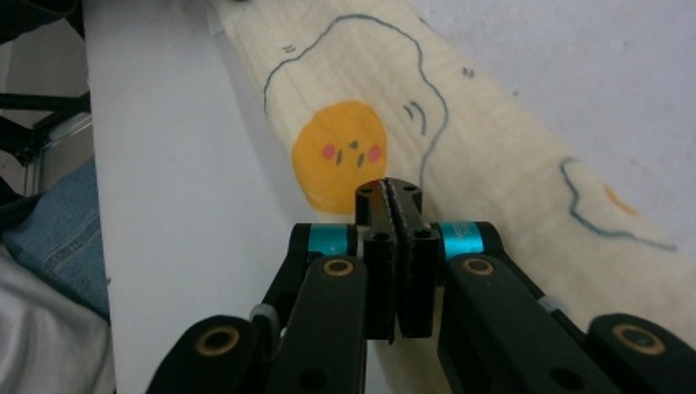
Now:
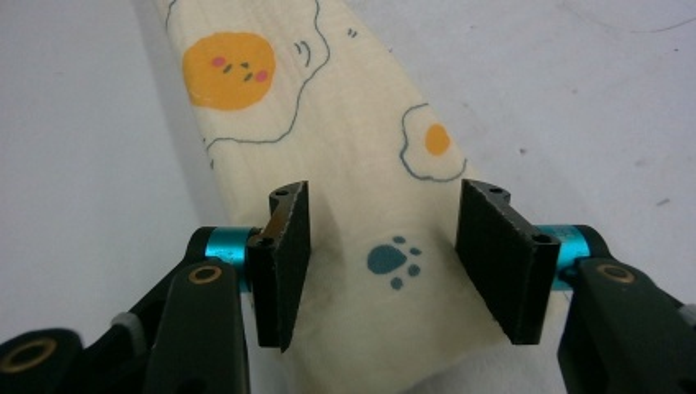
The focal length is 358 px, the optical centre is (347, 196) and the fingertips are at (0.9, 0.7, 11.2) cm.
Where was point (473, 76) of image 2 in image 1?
[639, 117]
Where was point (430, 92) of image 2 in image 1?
[580, 146]
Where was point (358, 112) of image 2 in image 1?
[499, 181]
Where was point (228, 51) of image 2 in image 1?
[334, 133]
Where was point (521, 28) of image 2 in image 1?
out of view
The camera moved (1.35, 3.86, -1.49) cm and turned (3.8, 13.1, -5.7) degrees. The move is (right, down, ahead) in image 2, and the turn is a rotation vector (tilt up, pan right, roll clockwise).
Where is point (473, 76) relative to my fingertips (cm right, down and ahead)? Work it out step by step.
Same point in image 1: (639, 117)
Lens distortion: small
Corrected for the turn = (639, 117) rotated by (-3.8, -13.1, 5.7) degrees = (525, 172)
Parallax in y = 172 − 76 = 96 px
Pixels from centre = 172 − 196 = -24 px
Depth = (focal length × move down − pixels from centre × move ahead) / parallax = (358 × 3.86 − (-24) × (-1.49)) / 96 = (1381.88 − 35.76) / 96 = 1346.12 / 96 = 14.0 cm
Right of the camera = (x − centre x) × depth / focal length = (473 − 347) × 14.0 / 358 = 4.9 cm
Down from the camera = (y − centre y) × depth / focal length = (76 − 196) × 14.0 / 358 = -4.7 cm
Offset = (right, down, depth) − fingertips = (4.9, -4.7, 14.0) − (0.9, 0.7, 11.2) = (4.0, -5.4, 2.8) cm
Is that point where the fingertips would close? no
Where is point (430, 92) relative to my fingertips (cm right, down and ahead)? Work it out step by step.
Same point in image 1: (580, 146)
Lens distortion: small
Corrected for the turn = (580, 146) rotated by (-3.8, -13.1, 5.7) degrees = (478, 191)
Parallax in y = 191 − 92 = 99 px
Pixels from centre = 191 − 196 = -5 px
Depth = (focal length × move down − pixels from centre × move ahead) / parallax = (358 × 3.86 − (-5) × (-1.49)) / 99 = (1381.88 − 7.45) / 99 = 1374.43 / 99 = 13.9 cm
Right of the camera = (x − centre x) × depth / focal length = (430 − 347) × 13.9 / 358 = 3.2 cm
Down from the camera = (y − centre y) × depth / focal length = (92 − 196) × 13.9 / 358 = -4.0 cm
Offset = (right, down, depth) − fingertips = (3.2, -4.0, 13.9) − (0.9, 0.7, 11.2) = (2.3, -4.7, 2.7) cm
Is that point where the fingertips would close? no
